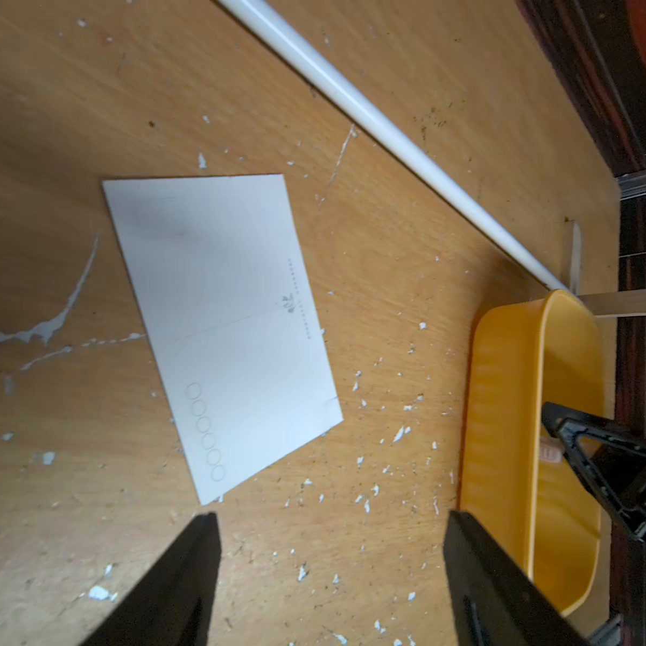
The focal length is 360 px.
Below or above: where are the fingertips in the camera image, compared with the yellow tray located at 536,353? below
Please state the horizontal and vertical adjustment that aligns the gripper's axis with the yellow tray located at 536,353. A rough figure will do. 16 cm to the right, 5 cm down
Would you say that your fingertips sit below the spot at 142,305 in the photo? yes
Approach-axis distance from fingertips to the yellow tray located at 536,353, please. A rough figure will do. approx. 17 cm
